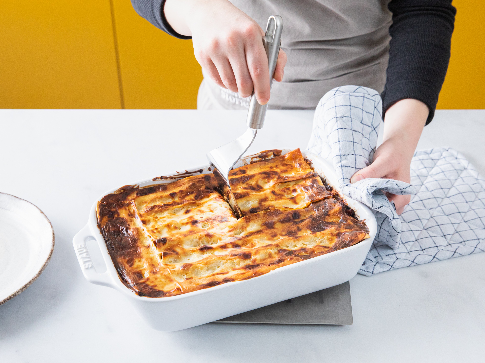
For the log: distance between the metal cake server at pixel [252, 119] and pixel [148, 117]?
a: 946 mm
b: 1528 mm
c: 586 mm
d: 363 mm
d: 363 mm
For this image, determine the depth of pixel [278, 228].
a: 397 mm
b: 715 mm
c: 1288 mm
b: 715 mm
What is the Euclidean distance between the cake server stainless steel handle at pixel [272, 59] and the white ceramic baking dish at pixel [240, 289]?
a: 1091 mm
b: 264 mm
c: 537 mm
b: 264 mm
